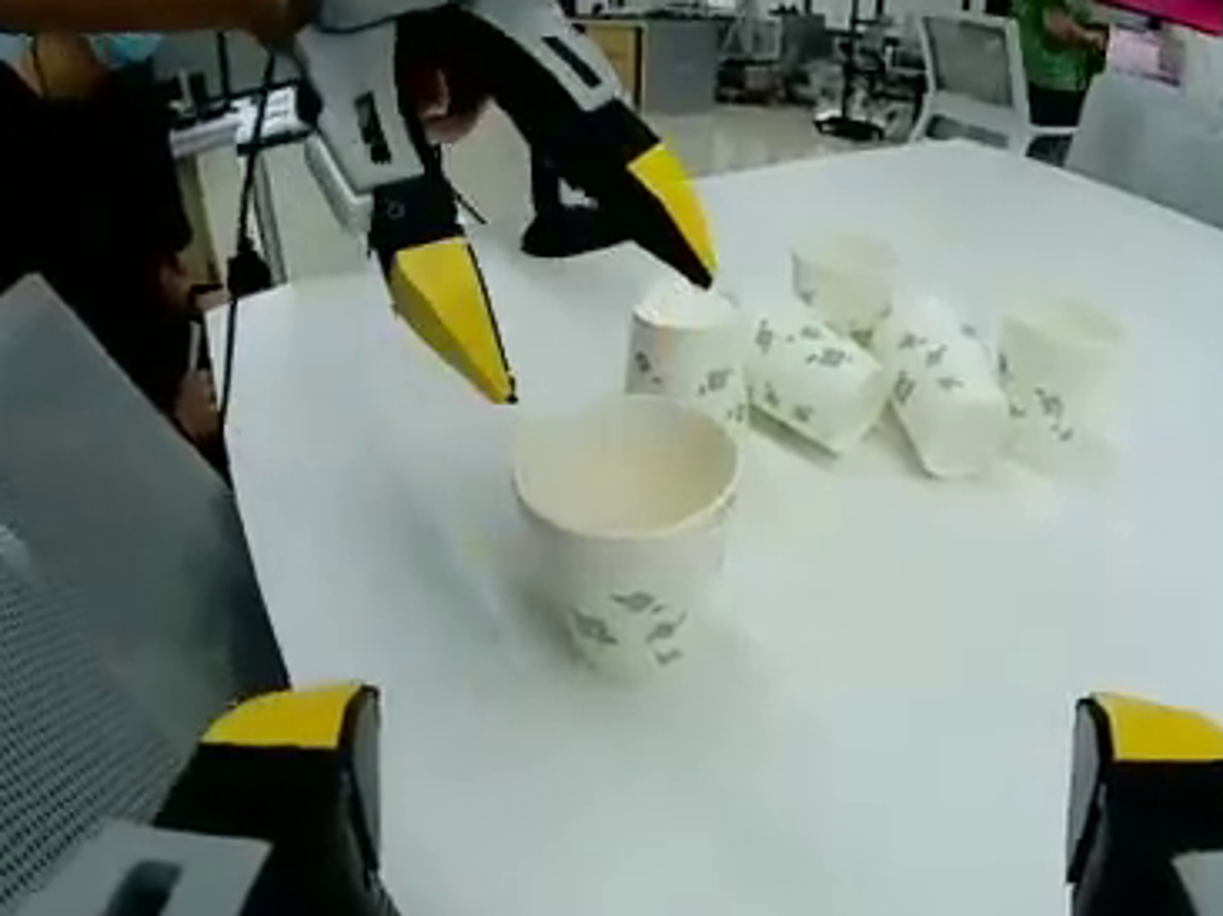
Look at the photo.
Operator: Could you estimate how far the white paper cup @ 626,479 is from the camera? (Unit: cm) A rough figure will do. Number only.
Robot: 25
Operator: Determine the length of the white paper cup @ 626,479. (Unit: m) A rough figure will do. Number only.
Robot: 0.10
